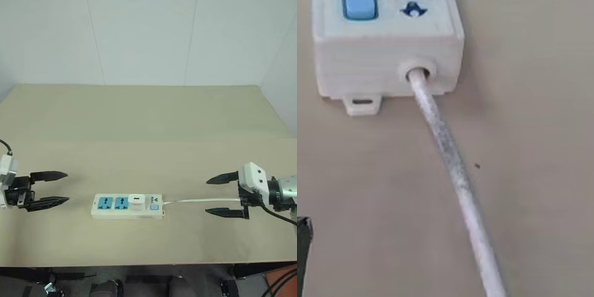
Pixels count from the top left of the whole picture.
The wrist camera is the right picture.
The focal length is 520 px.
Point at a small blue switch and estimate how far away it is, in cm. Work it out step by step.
Pixel: (358, 2)
Edges: (342, 2), (376, 0)
Size in the image = sqrt((376 - 342)^2 + (2 - 0)^2) = 34 px
Real size ≈ 1.2 cm
Depth = focal length * real size / size in the image = 520 * 1.2 / 34 = 18.4 cm
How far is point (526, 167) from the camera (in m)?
0.205
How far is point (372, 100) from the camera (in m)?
0.202
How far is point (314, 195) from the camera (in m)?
0.182
